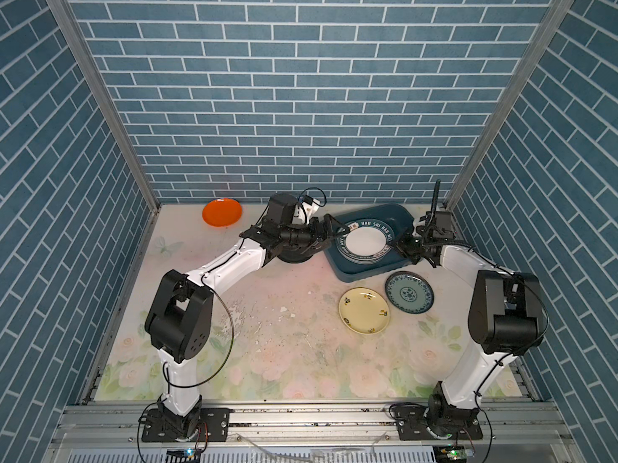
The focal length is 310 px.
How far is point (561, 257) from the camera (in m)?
0.76
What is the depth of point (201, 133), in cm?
104.5
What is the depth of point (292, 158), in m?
1.12
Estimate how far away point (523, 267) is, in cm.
88.6
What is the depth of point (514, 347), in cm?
52.1
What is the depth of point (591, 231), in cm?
68.1
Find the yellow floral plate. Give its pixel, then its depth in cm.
(362, 310), 95.4 cm
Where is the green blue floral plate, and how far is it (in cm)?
(411, 292), 99.0 cm
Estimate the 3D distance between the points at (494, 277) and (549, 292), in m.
0.42
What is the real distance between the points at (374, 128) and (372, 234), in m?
0.36
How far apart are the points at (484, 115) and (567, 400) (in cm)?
82.5
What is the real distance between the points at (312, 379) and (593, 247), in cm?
71.9
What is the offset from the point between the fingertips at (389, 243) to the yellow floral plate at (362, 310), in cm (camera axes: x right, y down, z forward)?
-9.8, 20.7, -4.7
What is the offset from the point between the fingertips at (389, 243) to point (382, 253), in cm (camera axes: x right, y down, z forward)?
-3.1, 3.2, -2.6
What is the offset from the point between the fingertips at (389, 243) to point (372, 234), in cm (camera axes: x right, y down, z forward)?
-2.9, -2.6, 9.2
